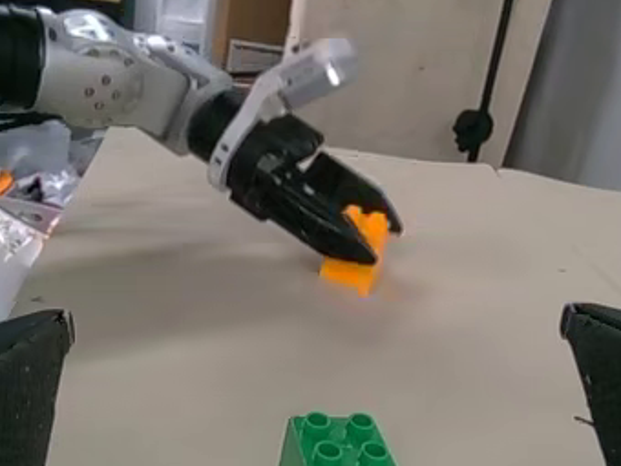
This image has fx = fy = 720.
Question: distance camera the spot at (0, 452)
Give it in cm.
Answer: 7.5 centimetres

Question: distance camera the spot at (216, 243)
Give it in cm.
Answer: 45.7 centimetres

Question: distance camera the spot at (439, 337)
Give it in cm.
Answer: 40.8 centimetres

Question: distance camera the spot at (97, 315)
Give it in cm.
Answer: 35.5 centimetres

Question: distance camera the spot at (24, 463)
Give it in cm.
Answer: 8.1 centimetres

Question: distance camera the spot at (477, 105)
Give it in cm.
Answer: 131.3 centimetres

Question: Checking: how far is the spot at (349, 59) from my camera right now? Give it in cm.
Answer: 42.4 centimetres

